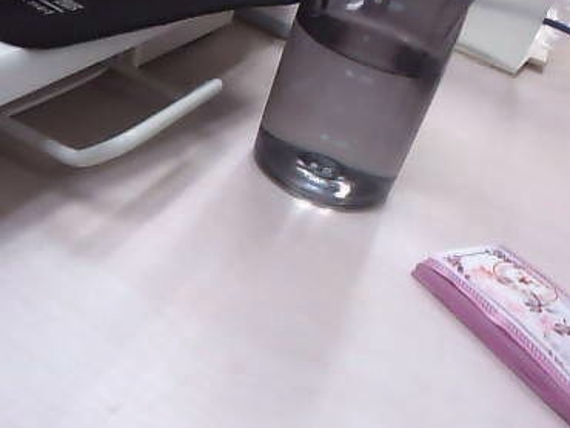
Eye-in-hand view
> How much distance separates the camera from the dark grey bottle @ 370,62? Roughly is fine. Don't use digits.
Two hundred ninety-four millimetres
> how far the dark grey bottle @ 370,62 from the spot at pixel 264,131
Roughly is fine. Don't use digits.
Sixty-three millimetres
> Please tell me the depth of the spot at pixel 3,30 as seen from the camera. Roughly is fine. Don't use digits.
Two hundred thirty-four millimetres
> camera to the spot at pixel 469,227 distance pls
Roughly is fine. Don't use digits.
Three hundred forty-nine millimetres
> From the camera, how far is the spot at pixel 264,131? Roughly is fine. Don't use digits.
Three hundred thirty-two millimetres
> How far off is the spot at pixel 251,227 from whoever took this picture? Roughly is fine. Don't use digits.
Two hundred ninety-one millimetres
> How far back from the lens is the spot at pixel 68,199? Roughly is fine. Don't use digits.
Two hundred sixty-eight millimetres
